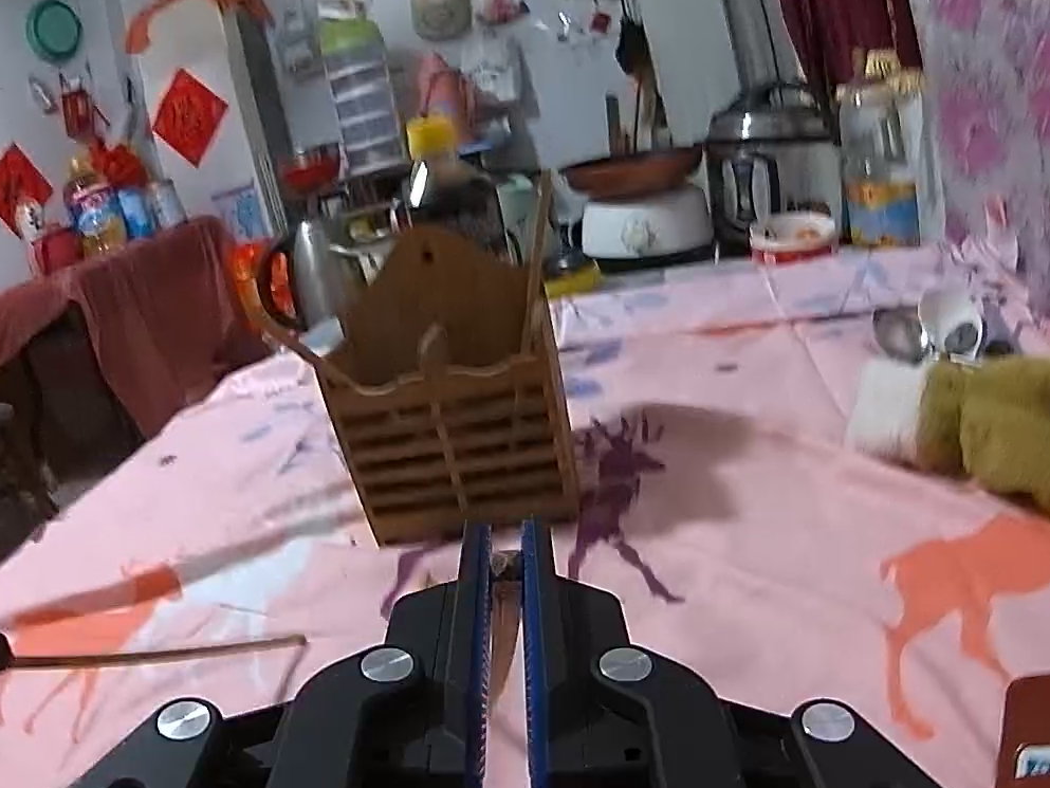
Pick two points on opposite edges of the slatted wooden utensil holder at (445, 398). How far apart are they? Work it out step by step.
Actual span ≈ 20.2 cm
Edge pixels: (398, 238), (511, 522)
Span in the image = sqrt((511 - 398)^2 + (522 - 238)^2) = 306 px
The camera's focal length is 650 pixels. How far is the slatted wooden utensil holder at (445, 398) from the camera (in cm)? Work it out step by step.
Distance = focal length * actual span / span in the image = 650 * 20.2 / 306 = 42.9 cm
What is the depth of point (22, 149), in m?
2.23
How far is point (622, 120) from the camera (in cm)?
245.6
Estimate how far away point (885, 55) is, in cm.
62.5
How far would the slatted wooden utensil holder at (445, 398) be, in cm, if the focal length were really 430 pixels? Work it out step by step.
Distance = focal length * actual span / span in the image = 430 * 20.2 / 306 = 28.4 cm
